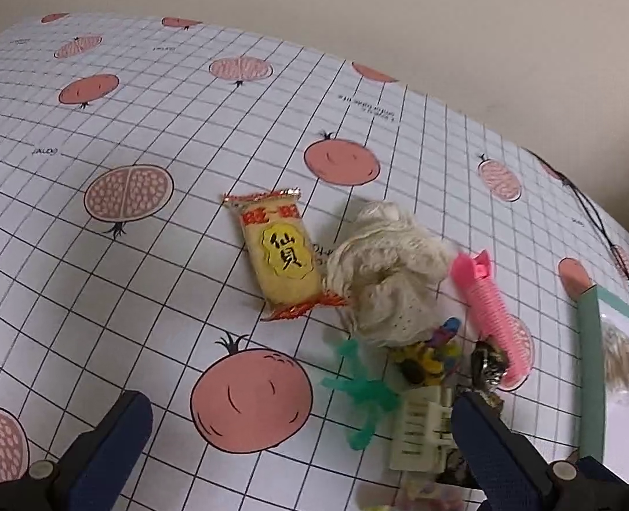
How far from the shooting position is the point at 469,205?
31.4 cm

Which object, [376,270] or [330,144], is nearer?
[376,270]

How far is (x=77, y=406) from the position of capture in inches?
6.00

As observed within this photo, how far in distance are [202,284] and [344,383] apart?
10.5 centimetres

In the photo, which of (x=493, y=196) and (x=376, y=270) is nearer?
(x=376, y=270)

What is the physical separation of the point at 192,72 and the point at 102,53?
0.142m

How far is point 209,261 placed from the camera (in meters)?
0.220

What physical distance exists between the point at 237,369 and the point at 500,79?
498mm

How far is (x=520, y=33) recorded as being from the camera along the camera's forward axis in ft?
1.142

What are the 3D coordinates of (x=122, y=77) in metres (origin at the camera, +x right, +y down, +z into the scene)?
(-0.201, -0.198, 0.309)

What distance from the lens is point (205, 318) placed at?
200mm

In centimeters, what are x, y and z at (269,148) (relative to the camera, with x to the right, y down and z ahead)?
(-3.6, -9.0, 28.8)

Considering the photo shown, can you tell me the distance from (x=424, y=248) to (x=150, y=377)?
174mm

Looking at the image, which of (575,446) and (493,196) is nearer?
(575,446)

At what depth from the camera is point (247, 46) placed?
384mm

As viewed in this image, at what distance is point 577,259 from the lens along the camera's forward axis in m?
0.329

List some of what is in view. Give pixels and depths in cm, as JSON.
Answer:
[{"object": "cream cloth", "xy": [388, 272], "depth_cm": 21.1}, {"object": "green-rimmed white tray", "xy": [591, 359], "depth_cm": 24.0}, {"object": "green plastic toy", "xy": [359, 394], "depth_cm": 19.6}, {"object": "yellow snack packet", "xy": [281, 253], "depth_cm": 20.6}, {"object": "pink hair roller", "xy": [493, 313], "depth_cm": 22.8}]

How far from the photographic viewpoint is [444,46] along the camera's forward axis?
0.407 metres
